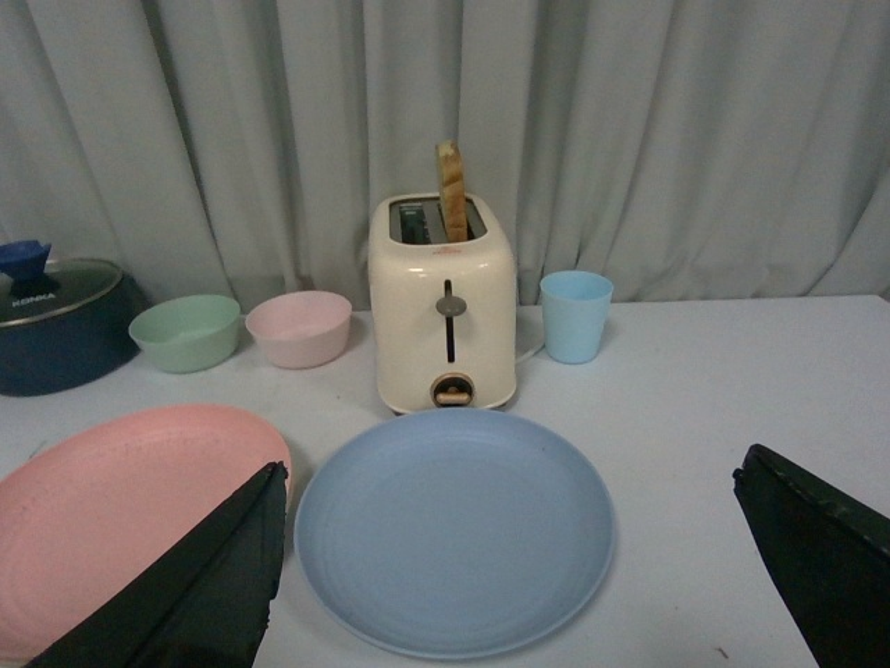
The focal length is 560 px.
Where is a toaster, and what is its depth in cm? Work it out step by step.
Location: (442, 298)
Edge pixels: (372, 306), (516, 296)
Span in pixels = sqrt((516 - 372)**2 + (306 - 296)**2) = 144 px
Real span ~ 12.4 cm
Distance from the camera = focal length * real span / span in pixels = 560 * 12.4 / 144 = 48.2 cm
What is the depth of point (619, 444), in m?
0.487
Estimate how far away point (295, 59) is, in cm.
53.3
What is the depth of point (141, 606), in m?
0.065
